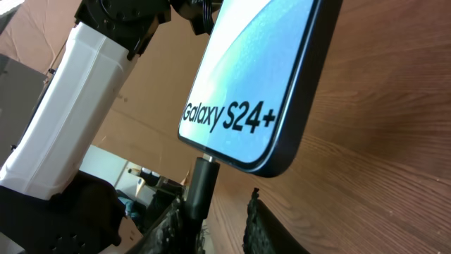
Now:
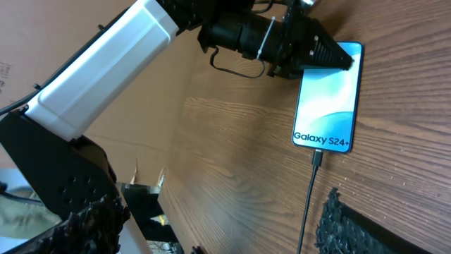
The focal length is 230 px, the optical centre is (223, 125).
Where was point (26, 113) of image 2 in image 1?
moved
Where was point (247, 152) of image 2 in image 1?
[312, 188]
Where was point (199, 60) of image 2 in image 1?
hidden
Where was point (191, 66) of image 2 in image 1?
hidden
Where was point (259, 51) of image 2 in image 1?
moved
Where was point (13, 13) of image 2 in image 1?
hidden
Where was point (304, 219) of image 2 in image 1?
out of view
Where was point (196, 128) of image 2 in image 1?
hidden
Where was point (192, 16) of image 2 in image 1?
moved
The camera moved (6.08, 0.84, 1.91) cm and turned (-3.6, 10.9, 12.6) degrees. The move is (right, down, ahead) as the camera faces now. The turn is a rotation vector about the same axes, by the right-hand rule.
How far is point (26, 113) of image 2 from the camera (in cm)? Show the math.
Match in image 1: it moved, so can't triangulate
Estimated depth ≈ 22.9 cm
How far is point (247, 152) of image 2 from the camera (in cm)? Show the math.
Match in image 1: (312, 188)
Lens distortion: small
With the camera's turn undone = (312, 188) rotated by (3.6, -10.9, -12.6) degrees = (273, 155)
Disparity in x = 273 - 247 = 26 px
Pixels from centre = 273 - 223 = 50 px
Depth = (focal length · move right - pixels from centre · move ahead) / disparity = (230 · 6.08 - 50 · 1.91) / 26 = (1398.4 - 95.5) / 26 = 1302.9 / 26 = 50.1 cm
